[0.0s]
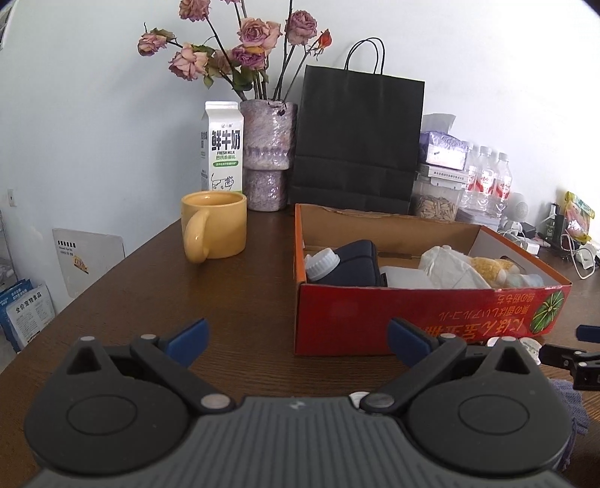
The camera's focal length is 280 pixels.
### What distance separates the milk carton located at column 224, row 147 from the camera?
19.8 inches.

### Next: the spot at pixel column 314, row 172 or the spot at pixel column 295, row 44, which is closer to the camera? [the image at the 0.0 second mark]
The spot at pixel column 295, row 44.

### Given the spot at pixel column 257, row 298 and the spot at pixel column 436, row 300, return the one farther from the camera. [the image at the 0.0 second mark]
The spot at pixel column 257, row 298.

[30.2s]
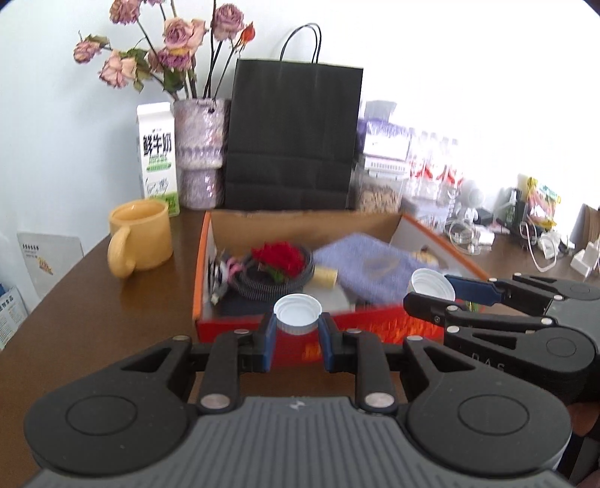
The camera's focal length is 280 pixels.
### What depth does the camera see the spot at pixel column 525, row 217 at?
25.5 inches.

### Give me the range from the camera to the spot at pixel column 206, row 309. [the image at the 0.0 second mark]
10.8 inches.

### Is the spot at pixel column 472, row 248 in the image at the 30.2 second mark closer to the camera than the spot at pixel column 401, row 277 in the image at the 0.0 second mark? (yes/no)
No.

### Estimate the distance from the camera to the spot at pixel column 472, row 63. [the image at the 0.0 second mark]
20.0 inches.

